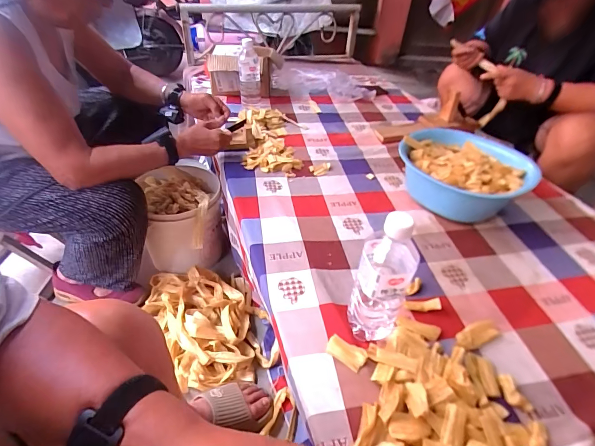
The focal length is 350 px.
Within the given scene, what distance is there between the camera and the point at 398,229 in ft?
1.256

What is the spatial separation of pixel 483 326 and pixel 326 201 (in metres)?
0.390

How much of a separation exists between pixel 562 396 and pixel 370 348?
25.6cm

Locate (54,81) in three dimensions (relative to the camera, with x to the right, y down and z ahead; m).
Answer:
(-0.536, -0.313, 0.766)

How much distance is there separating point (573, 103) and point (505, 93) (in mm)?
175

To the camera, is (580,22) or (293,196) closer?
(293,196)

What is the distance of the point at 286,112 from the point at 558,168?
2.642 feet

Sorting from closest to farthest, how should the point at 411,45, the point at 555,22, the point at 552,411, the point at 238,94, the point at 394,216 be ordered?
the point at 394,216
the point at 552,411
the point at 555,22
the point at 238,94
the point at 411,45

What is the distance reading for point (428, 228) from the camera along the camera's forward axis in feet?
2.315

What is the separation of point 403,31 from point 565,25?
1.519 meters

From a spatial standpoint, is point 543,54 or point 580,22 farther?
point 543,54

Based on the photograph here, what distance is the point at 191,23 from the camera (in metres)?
2.314

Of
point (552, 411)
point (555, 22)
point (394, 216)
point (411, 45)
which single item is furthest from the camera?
point (411, 45)

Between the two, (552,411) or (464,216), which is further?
(464,216)

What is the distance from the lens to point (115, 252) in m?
0.813

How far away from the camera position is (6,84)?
0.588 metres

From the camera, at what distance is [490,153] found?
0.777 meters

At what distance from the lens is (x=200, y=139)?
0.818m

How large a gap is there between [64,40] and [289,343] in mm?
819

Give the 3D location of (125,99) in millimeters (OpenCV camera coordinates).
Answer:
(-513, -366, 1033)

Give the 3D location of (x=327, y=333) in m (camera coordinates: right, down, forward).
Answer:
(0.044, 0.161, 0.506)

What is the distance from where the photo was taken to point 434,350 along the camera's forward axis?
0.497 meters

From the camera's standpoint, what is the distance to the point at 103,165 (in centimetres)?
71.3
